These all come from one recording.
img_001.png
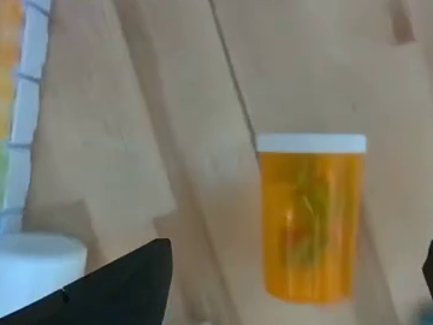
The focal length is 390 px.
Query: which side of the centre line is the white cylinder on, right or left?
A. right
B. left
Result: B
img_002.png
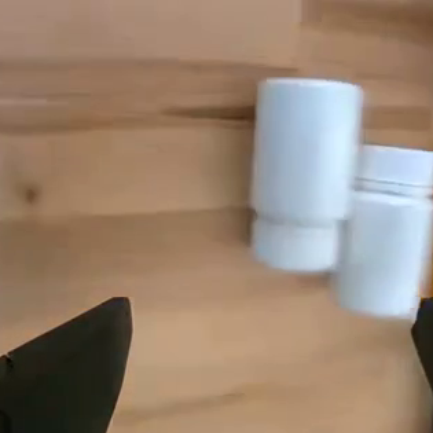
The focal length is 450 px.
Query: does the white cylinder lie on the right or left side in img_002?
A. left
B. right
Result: B
